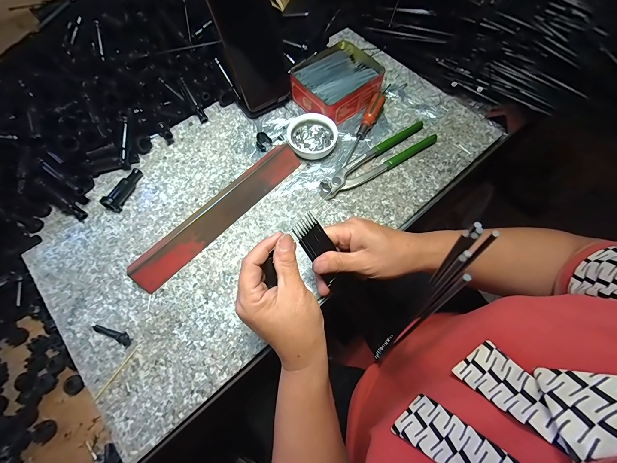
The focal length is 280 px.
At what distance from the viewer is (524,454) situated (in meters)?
0.164

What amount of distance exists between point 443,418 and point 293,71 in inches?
18.46

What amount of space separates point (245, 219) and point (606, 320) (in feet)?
1.161

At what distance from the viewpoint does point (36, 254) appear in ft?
1.196

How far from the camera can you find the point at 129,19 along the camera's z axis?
1.344 feet

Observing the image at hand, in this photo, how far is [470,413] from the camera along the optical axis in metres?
0.206

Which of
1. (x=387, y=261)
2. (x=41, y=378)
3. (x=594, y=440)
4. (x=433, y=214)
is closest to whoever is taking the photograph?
(x=594, y=440)

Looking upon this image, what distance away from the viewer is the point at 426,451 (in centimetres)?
20.1

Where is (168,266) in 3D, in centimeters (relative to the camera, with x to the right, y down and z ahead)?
(-17.2, 4.3, 34.6)

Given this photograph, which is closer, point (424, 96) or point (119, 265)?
point (119, 265)

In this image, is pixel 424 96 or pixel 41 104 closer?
pixel 41 104

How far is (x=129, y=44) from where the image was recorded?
0.412m

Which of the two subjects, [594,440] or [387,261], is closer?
[594,440]

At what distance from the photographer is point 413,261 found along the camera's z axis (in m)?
0.287

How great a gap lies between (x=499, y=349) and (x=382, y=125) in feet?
1.139

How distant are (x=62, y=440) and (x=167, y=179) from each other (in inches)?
12.68

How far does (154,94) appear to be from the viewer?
0.443 meters

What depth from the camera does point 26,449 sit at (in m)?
0.303

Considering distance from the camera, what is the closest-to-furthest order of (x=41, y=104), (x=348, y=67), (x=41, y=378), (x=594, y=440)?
(x=594, y=440) → (x=41, y=378) → (x=41, y=104) → (x=348, y=67)

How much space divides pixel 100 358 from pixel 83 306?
0.068 m

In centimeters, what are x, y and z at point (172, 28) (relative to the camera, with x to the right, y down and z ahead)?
(-20.5, -30.7, 42.7)

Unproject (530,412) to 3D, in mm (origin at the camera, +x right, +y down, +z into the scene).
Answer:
(139, 114, 177)

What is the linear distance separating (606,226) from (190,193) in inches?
56.96
